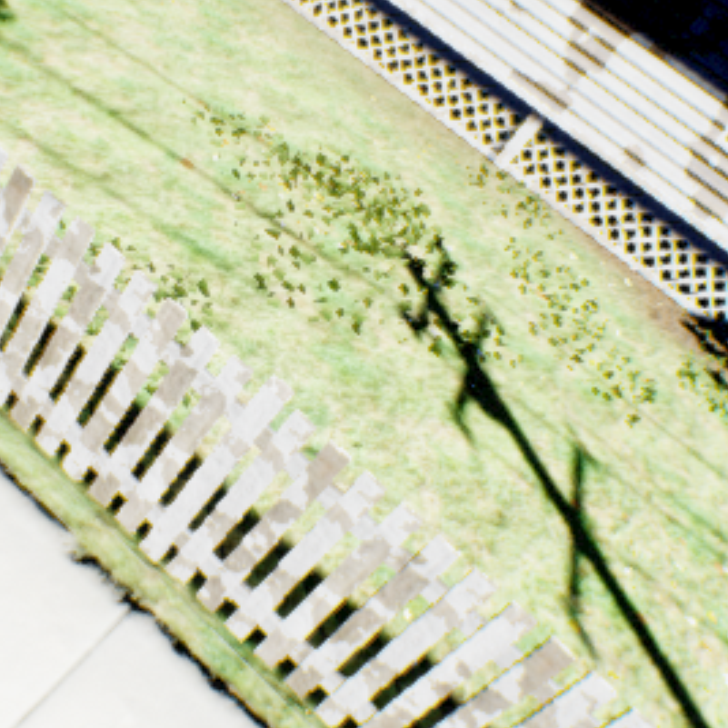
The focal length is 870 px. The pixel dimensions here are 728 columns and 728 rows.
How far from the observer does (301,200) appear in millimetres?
8584

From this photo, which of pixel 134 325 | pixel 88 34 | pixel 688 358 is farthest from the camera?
pixel 688 358

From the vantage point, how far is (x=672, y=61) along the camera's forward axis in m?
12.1

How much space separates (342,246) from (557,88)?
19.6 ft

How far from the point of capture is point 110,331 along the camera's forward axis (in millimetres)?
3982

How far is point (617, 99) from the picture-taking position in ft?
40.9

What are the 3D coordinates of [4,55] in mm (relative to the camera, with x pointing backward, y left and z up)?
(-7149, 3202, 2748)

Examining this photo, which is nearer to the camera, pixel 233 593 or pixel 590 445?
pixel 233 593

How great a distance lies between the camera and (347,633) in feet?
13.6

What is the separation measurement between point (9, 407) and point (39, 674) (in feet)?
5.04

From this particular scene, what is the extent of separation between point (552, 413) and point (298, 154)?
146 inches

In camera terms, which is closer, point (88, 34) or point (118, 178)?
point (118, 178)

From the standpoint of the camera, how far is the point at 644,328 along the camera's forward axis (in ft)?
38.6

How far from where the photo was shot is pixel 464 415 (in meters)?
7.45

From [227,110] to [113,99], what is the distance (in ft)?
5.40

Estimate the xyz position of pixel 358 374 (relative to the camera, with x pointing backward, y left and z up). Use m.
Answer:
(-6.92, 0.09, -0.06)

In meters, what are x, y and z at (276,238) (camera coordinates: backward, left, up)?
(-7.69, 0.81, 1.14)

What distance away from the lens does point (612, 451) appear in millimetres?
8602

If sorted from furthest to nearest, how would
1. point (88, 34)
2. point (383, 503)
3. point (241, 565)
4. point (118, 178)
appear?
point (88, 34) > point (118, 178) > point (383, 503) > point (241, 565)

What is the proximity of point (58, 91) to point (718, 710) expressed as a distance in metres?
6.96

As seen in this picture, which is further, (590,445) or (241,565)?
(590,445)

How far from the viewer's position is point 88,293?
3945 mm

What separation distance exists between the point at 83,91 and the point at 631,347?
6964 mm
